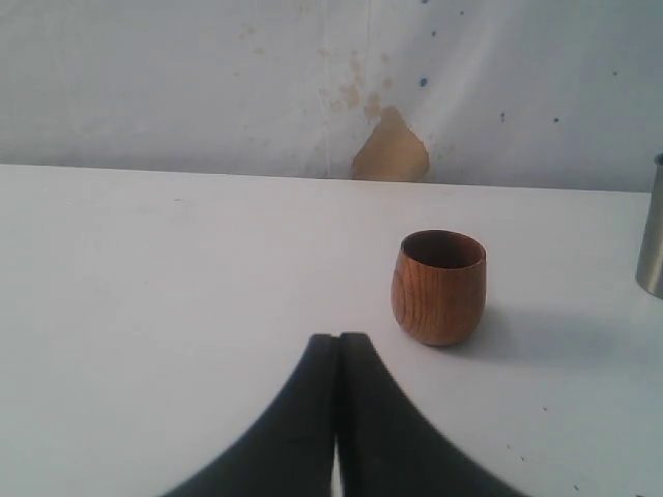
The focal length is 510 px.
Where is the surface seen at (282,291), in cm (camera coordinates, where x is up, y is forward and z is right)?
(-6.2, 48.2, -4.5)

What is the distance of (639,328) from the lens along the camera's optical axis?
440 millimetres

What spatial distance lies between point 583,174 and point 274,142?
44.8 cm

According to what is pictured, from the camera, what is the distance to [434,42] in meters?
0.673

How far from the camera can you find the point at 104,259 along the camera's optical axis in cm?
53.0

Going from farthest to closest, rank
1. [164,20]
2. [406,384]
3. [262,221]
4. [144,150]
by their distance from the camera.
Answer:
[144,150] > [164,20] > [262,221] > [406,384]

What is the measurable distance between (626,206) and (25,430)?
694 millimetres

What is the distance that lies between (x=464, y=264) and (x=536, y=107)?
37.1 centimetres

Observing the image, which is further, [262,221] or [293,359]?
[262,221]

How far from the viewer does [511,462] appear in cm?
31.7

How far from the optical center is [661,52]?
0.652 meters

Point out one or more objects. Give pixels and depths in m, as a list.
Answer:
- wooden cup (438, 286): 0.381 m

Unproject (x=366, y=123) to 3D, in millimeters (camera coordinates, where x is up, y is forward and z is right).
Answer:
(146, 728, 52)

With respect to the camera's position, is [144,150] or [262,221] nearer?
[262,221]

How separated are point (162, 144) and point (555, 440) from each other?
2.126 feet

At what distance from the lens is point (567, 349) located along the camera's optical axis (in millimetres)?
413

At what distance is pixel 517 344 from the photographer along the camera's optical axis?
0.418m

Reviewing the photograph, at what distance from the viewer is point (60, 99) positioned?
0.755 metres
